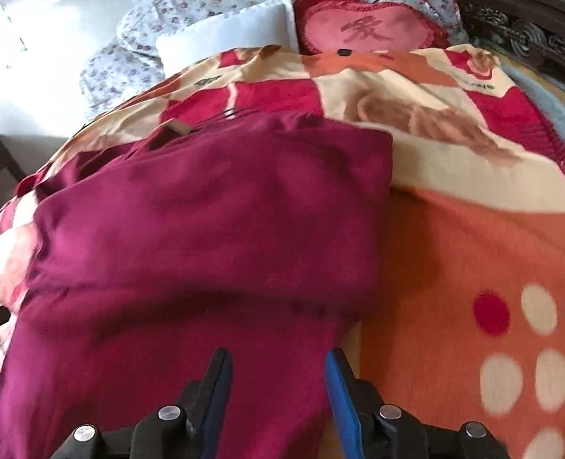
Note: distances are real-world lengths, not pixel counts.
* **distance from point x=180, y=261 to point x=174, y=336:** 0.049 m
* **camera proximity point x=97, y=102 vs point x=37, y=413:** point x=37, y=413
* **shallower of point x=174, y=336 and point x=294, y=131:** point x=174, y=336
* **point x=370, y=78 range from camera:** 0.383 m
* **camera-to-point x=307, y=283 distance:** 0.163 m
